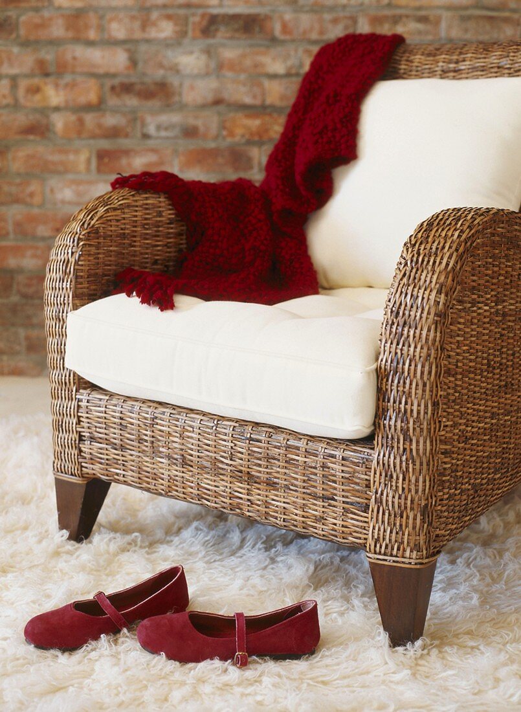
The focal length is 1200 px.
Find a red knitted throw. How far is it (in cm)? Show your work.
Location: (274, 208)
Edge pixels: (163, 309), (395, 35)
Span in the image = √((395 - 163)² + (309 - 35)²) = 359 px
Physical span ≈ 68.2 cm
Distance from the camera = focal length × physical span / span in the image = 1200 × 68.2 / 359 = 228.0 cm
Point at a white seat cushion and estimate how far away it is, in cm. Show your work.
Location: (239, 357)
Edge pixels: (68, 343), (373, 369)
Span in the image = √((373 - 68)² + (369 - 343)²) = 306 px
Physical span ≈ 46.9 cm
Distance from the camera = focal length × physical span / span in the image = 1200 × 46.9 / 306 = 183.9 cm
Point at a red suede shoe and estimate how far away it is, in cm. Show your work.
Location: (233, 635)
Edge pixels: (137, 638), (320, 631)
Span in the image = √((320 - 137)² + (638 - 631)²) = 183 px
Physical span ≈ 26.1 cm
Distance from the camera = focal length × physical span / span in the image = 1200 × 26.1 / 183 = 171.1 cm
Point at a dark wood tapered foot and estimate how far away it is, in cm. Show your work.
Location: (402, 599)
Edge pixels: (400, 566), (406, 645)
Span in the image = √((406 - 400)² + (645 - 566)²) = 79 px
Physical span ≈ 11.4 cm
Distance from the camera = focal length × physical span / span in the image = 1200 × 11.4 / 79 = 173.2 cm
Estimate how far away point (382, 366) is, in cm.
171.1
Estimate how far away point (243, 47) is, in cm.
298.6
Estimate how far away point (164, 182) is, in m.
2.178
